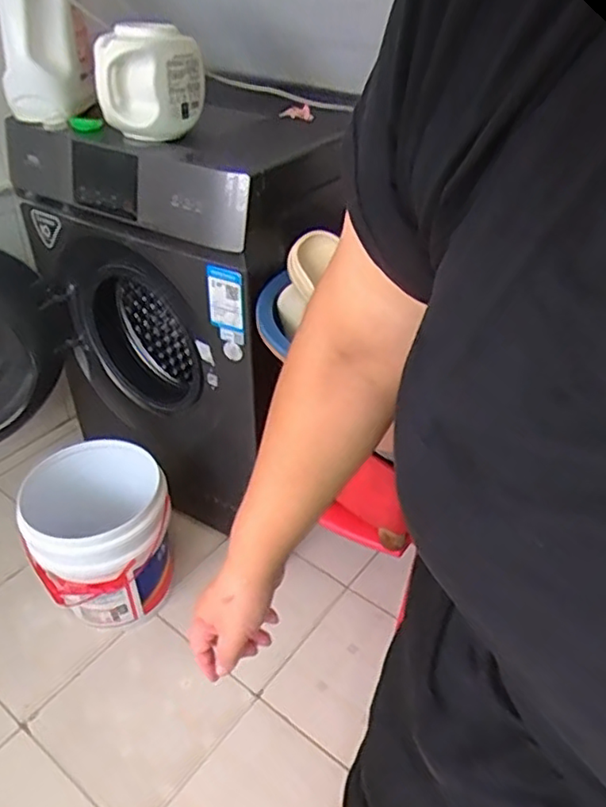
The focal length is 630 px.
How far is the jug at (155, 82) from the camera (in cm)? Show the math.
Edge pixels: (148, 22), (148, 142)
True size ≈ 19.5 cm
Size in the image = 142 - 22 = 120 px
Distance = focal length · true size / size in the image = 630 · 19.5 / 120 = 102.4 cm
